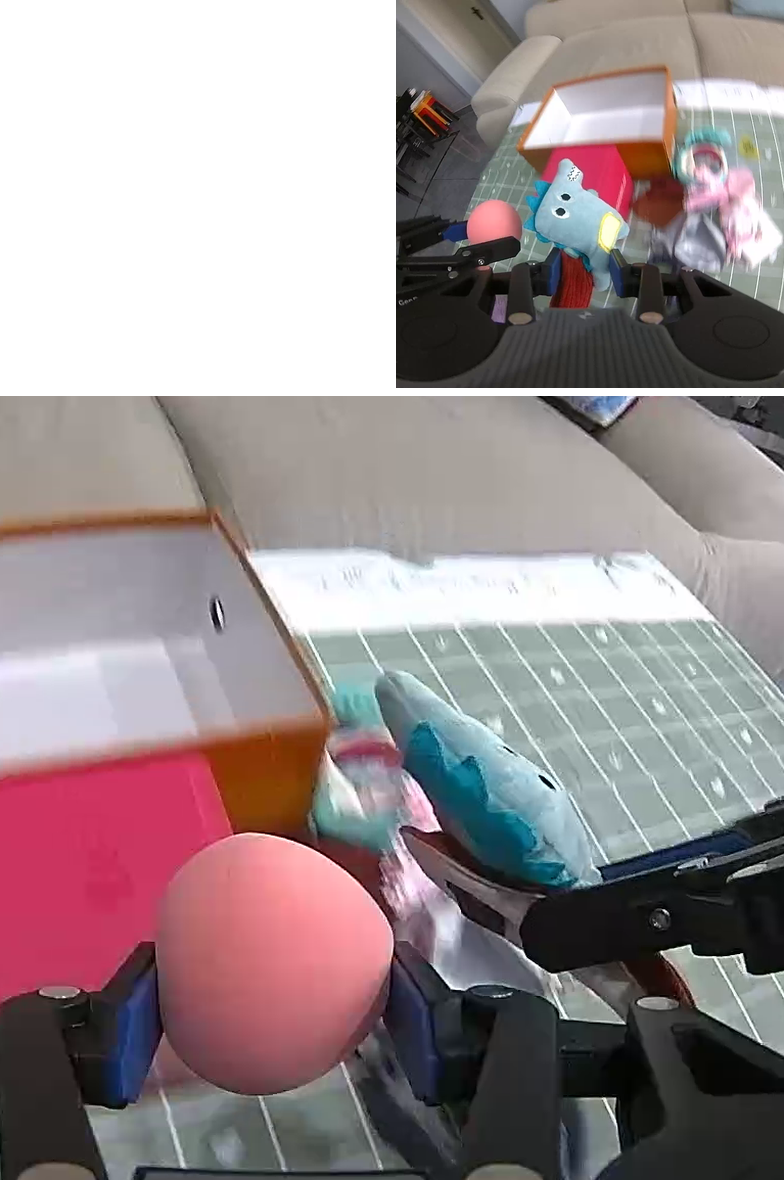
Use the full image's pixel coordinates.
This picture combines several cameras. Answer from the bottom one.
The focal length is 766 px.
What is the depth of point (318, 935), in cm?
12.5
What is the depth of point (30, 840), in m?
0.295
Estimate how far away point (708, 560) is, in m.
0.923
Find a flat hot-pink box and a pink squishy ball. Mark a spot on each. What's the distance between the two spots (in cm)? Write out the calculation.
Flat hot-pink box: at (75, 872), depth ≈ 29.0 cm
Pink squishy ball: at (275, 961), depth ≈ 12.3 cm
Difference in the image plane ≈ 8.0 cm
Depth difference = 29.0 - 12.3 = 16.7 cm
Straight-line distance = sqrt(difference in the image plane^2 + depth difference^2) = sqrt(8.0^2 + 16.7^2) = 18.5 cm
